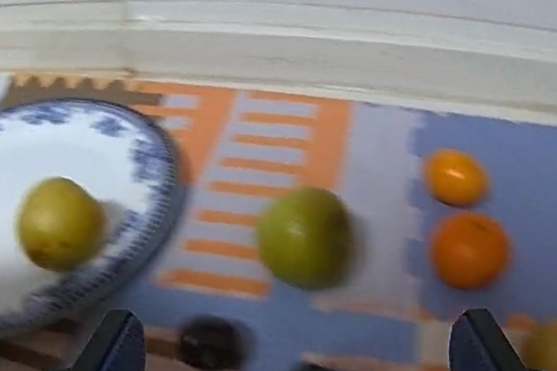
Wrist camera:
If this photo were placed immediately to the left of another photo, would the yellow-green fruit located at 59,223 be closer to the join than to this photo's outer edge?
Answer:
no
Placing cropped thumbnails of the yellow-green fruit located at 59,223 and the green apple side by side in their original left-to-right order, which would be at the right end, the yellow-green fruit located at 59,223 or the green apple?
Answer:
the green apple
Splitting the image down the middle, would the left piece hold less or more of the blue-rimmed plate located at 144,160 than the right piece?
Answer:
more
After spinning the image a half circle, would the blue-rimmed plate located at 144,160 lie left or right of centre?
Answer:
right
